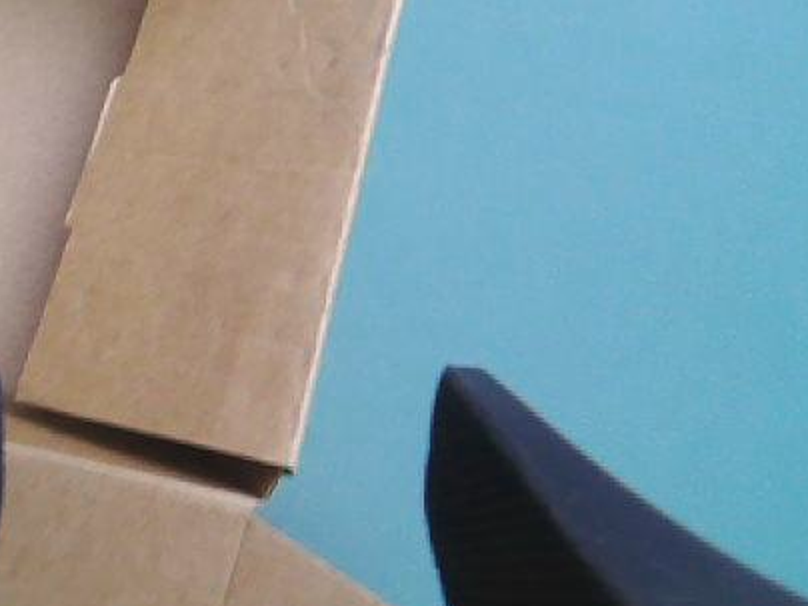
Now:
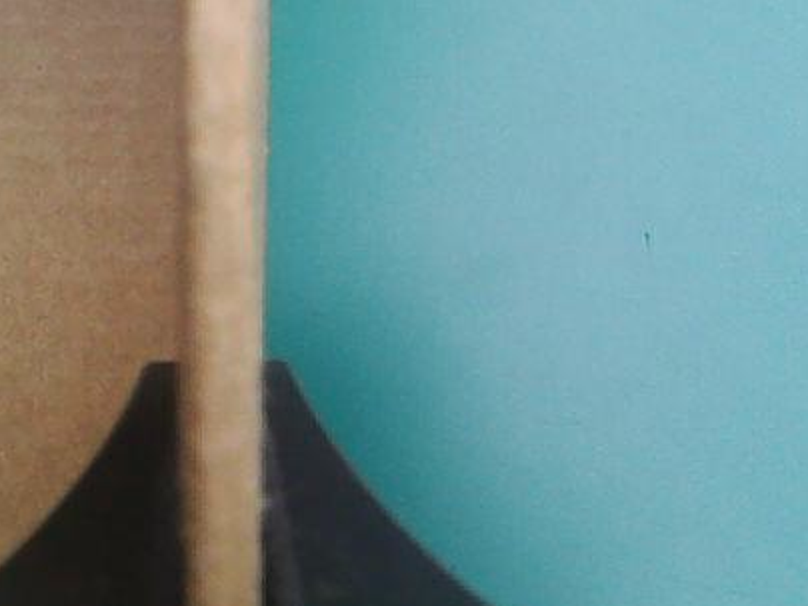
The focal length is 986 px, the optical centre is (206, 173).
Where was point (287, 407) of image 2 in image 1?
on the gripper
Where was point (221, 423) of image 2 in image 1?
moved
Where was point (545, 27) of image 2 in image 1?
out of view
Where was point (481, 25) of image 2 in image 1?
out of view
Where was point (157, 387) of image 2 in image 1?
on the gripper
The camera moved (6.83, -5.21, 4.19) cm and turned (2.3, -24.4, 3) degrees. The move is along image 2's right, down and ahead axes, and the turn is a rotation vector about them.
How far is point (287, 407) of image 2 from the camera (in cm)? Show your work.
Match in image 1: it moves with the camera, so can't triangulate
Depth ~ 10.5 cm
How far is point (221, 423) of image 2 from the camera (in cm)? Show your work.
Match in image 1: it moved, so can't triangulate
Depth ~ 6.9 cm
